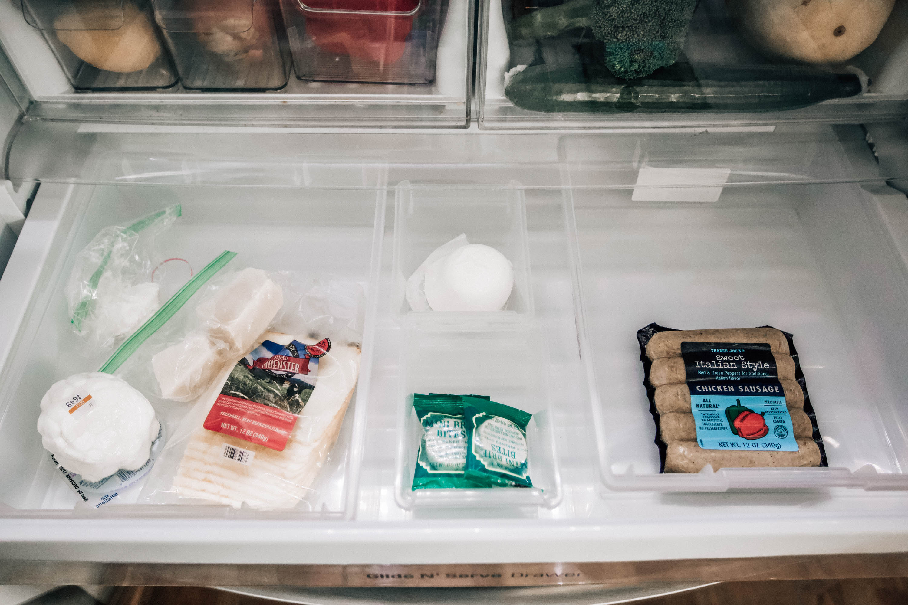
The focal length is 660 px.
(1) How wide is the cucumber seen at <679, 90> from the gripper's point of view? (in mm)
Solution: 37 mm.
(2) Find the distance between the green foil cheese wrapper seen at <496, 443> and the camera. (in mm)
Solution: 564 mm.
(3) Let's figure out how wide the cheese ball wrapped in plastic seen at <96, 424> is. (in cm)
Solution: 9.3 cm.
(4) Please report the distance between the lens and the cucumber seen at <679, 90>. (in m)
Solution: 0.568 m.
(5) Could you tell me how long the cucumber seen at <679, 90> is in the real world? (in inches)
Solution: 11.9 in.
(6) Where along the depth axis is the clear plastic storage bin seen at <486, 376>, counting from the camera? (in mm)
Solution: 648 mm.
